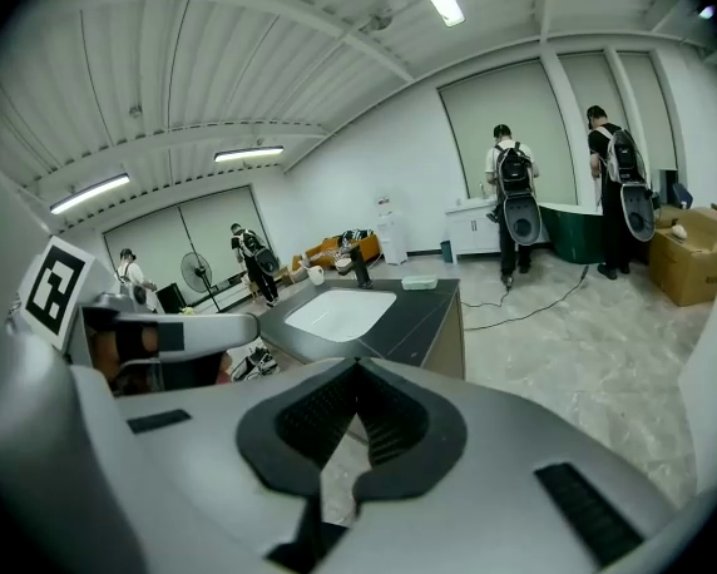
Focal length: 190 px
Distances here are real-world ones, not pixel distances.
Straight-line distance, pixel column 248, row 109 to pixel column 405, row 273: 3.25 metres.
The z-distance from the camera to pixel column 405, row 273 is 2.78 metres.
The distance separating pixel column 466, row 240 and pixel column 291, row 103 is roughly 3.15 metres.
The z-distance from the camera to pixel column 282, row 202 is 4.47 metres.
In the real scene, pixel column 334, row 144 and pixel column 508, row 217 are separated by 3.45 metres, point to point.
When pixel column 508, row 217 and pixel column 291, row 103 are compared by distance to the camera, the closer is pixel column 508, row 217.
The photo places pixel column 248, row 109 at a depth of 1.67 metres.
